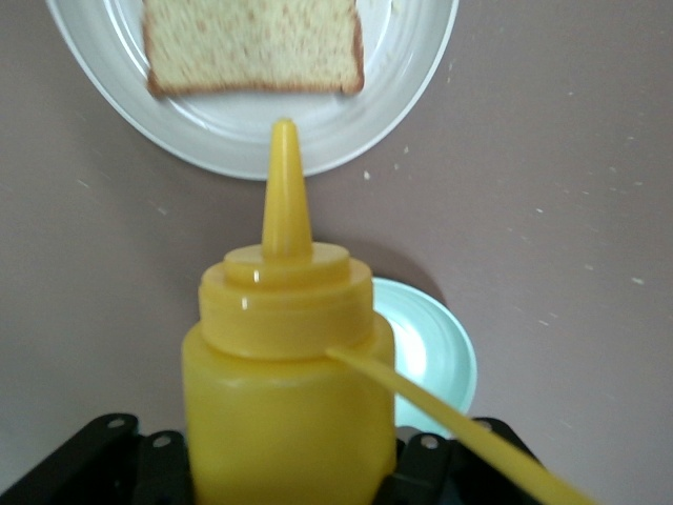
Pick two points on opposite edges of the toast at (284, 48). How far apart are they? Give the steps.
Physical span ≈ 11.4 cm
Opposite edges: (144, 48), (363, 48)
Apparent span = 363 - 144 = 219 px
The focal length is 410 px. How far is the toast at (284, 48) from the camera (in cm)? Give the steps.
Depth = focal length × physical span / apparent span = 410 × 11.4 / 219 = 21.3 cm
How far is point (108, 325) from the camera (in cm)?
29.7
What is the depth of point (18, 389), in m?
0.314
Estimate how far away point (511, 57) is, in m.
0.245
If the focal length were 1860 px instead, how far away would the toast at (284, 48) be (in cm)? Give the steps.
Depth = focal length × physical span / apparent span = 1860 × 11.4 / 219 = 96.8 cm
